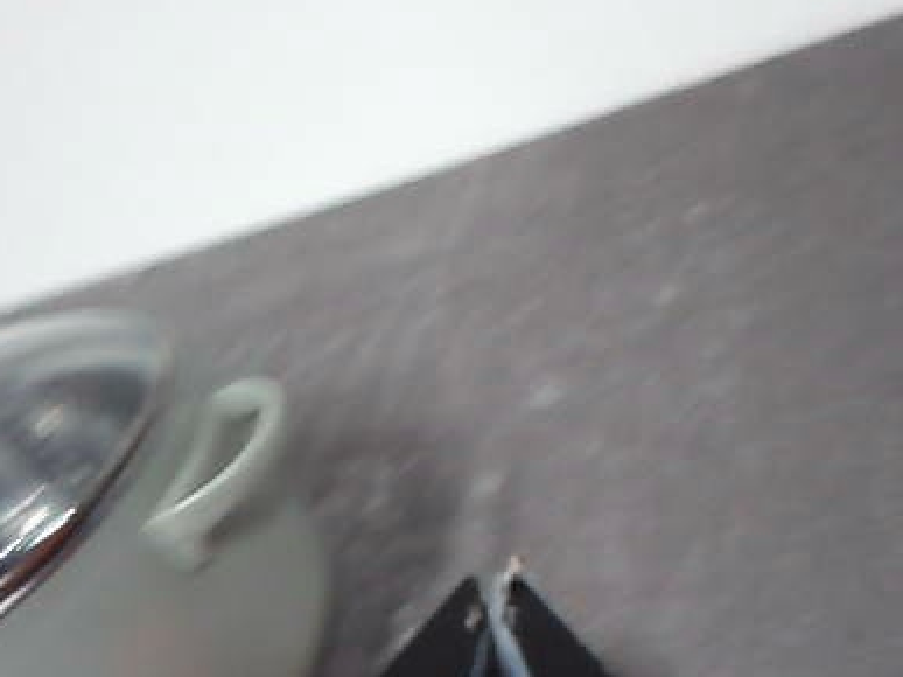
Hit the pot at (31, 577) from its right side, as seen in the image: would it move toward the picture's middle?
Answer:
no
In an unaltered print of this photo, which half, left or right, should you tell a friend to check for the part of the pot at (31, 577)?
Answer:
left
